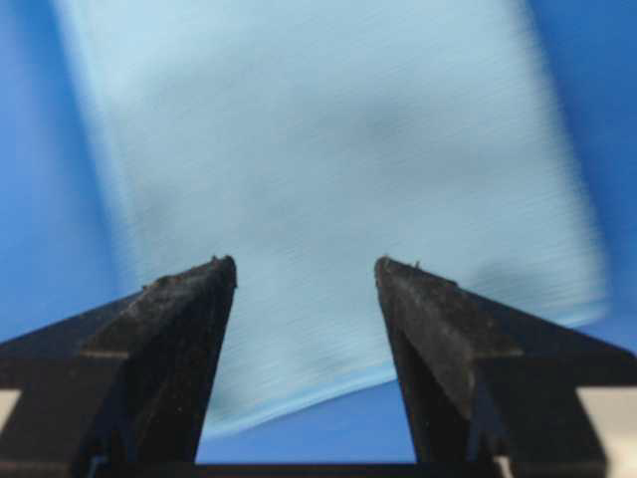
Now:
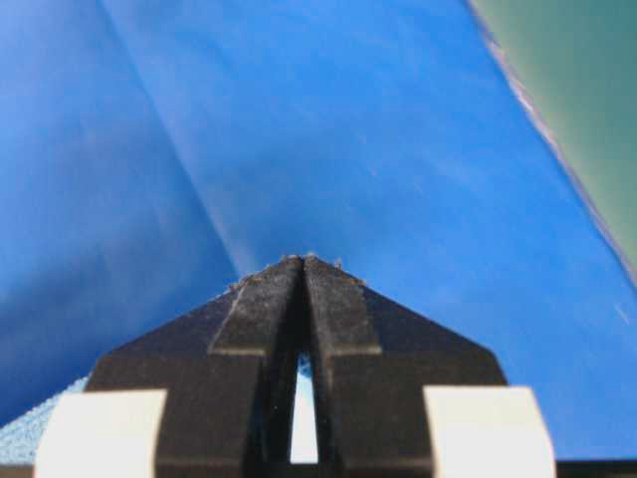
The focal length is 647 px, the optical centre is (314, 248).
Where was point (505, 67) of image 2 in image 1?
out of view
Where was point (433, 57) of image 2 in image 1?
out of view
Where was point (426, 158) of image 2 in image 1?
out of view
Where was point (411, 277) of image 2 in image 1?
out of view
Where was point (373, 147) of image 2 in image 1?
out of view
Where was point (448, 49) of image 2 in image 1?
out of view
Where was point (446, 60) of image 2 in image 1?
out of view
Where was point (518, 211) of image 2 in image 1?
out of view
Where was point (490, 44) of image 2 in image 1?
out of view
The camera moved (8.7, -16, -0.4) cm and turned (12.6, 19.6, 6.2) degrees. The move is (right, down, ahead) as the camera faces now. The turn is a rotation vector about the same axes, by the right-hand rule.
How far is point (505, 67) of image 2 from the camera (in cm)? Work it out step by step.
Match in image 1: out of view, so can't triangulate
Estimated depth ≈ 31.5 cm
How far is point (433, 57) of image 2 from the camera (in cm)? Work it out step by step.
Match in image 1: out of view, so can't triangulate
Estimated depth ≈ 31.3 cm
